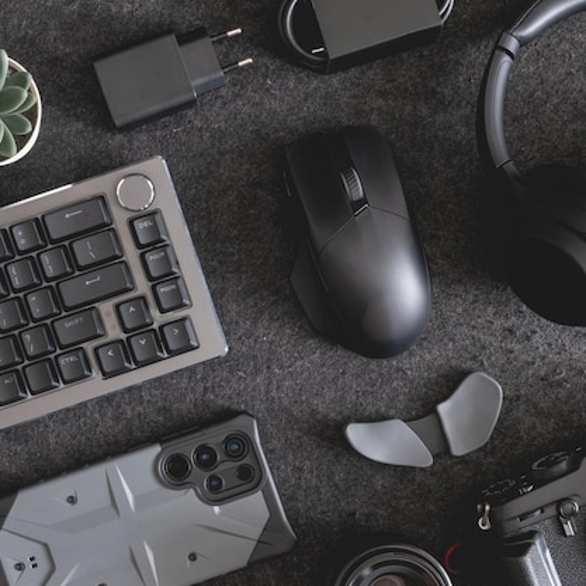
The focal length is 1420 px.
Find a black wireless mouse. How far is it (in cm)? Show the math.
Location: (356, 242)
Edge pixels: (330, 132), (384, 357)
Apparent size = sqrt((384 - 330)^2 + (357 - 132)^2) = 231 px
True size: about 12.8 cm
Distance from the camera = focal length * true size / apparent size = 1420 * 12.8 / 231 = 78.7 cm
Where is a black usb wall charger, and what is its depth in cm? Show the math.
Location: (160, 75)
Edge pixels: (104, 96), (239, 33)
Apparent size = sqrt((239 - 104)^2 + (96 - 33)^2) = 149 px
True size: about 8.5 cm
Distance from the camera = focal length * true size / apparent size = 1420 * 8.5 / 149 = 81.0 cm
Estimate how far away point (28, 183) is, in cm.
83.9
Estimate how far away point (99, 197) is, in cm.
78.2
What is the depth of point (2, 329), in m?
0.79
